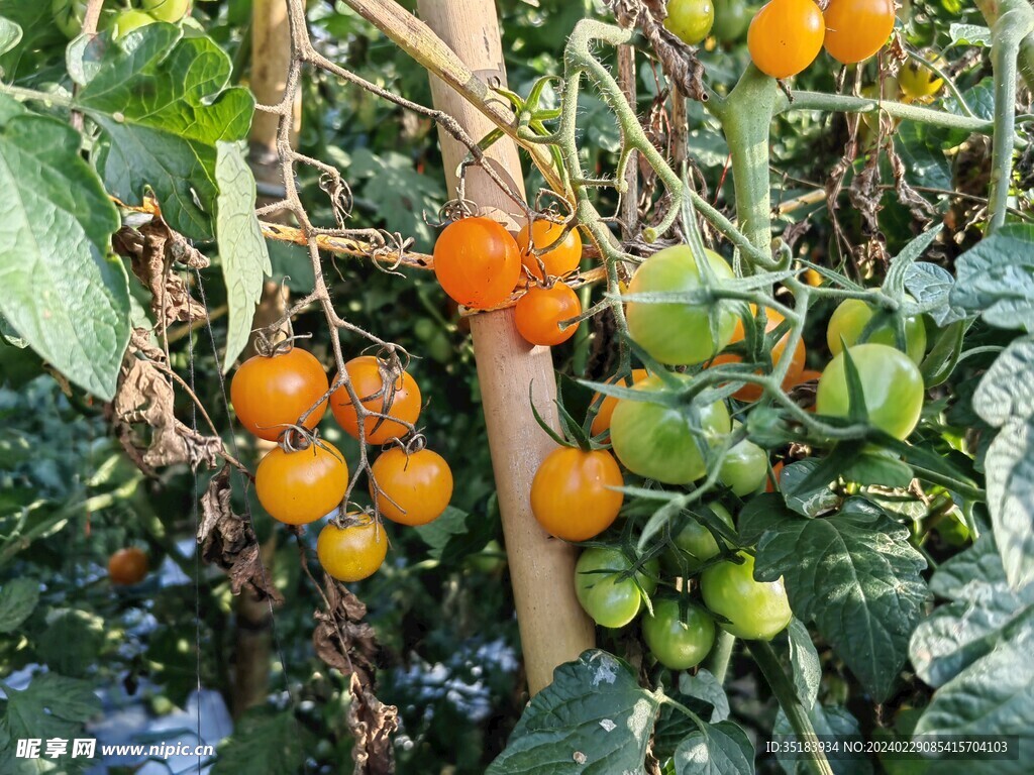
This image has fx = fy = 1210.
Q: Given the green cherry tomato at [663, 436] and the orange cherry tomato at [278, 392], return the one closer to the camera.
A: the green cherry tomato
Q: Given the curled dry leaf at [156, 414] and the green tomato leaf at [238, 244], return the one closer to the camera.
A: the green tomato leaf
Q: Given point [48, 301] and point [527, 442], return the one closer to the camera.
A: point [48, 301]
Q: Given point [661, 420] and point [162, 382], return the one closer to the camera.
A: point [661, 420]
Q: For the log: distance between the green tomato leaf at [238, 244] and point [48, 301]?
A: 4.8 cm
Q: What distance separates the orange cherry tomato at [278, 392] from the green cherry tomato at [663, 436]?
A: 12.6 cm
